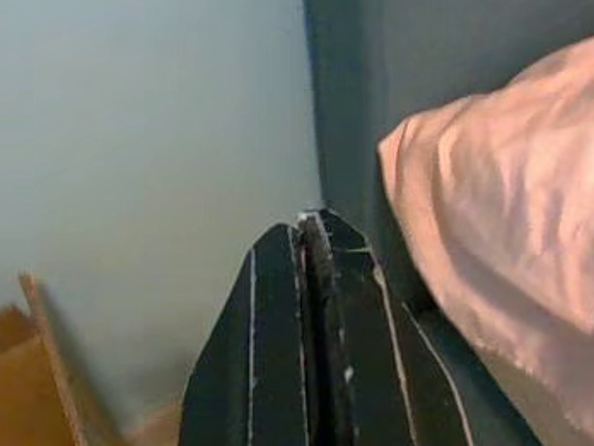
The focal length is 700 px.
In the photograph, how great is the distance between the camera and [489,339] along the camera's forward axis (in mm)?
546

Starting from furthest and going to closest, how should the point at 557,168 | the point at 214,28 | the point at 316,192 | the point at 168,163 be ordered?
the point at 316,192 → the point at 168,163 → the point at 214,28 → the point at 557,168

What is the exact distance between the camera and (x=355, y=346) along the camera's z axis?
0.252ft

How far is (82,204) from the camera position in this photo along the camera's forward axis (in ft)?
1.91

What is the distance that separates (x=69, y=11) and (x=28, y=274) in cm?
21.8

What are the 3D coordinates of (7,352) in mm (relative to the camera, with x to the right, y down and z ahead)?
(-255, 114, 619)

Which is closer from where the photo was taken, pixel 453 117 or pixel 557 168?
pixel 557 168

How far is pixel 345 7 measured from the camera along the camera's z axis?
489 mm

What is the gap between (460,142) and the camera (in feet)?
1.68

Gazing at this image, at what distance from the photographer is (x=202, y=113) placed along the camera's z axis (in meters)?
0.58

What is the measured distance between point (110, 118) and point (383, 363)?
494 mm

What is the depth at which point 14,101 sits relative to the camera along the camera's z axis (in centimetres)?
48.6

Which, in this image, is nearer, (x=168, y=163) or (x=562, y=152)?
(x=562, y=152)

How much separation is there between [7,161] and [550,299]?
39.2 centimetres

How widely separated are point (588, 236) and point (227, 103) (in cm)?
29.8

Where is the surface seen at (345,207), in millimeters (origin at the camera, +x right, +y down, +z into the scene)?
(46, -15, 696)

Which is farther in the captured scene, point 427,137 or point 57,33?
point 427,137

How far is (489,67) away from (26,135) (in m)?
0.36

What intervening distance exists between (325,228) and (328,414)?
2.9 cm

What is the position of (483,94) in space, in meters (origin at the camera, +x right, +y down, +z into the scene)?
(0.142, -0.098, 0.545)

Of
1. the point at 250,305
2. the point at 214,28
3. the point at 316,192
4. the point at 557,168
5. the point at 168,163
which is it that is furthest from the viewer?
the point at 316,192

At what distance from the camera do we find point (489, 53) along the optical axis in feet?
1.80

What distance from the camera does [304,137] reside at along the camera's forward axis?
66.8 centimetres
